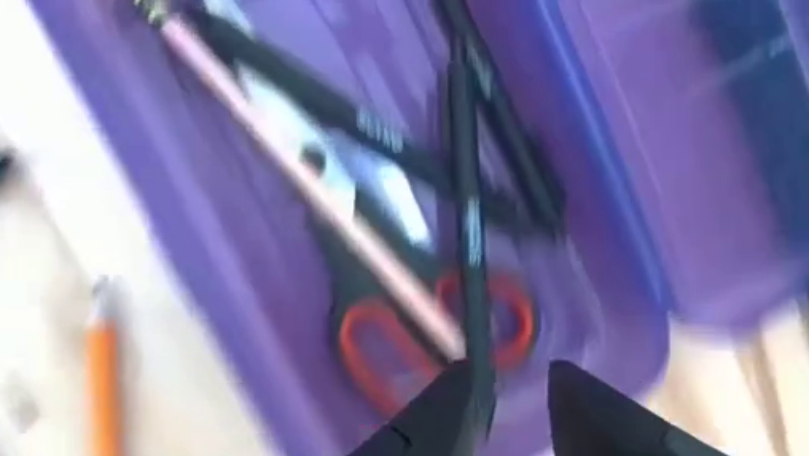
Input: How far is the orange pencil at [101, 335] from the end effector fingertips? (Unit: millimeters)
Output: about 147 millimeters
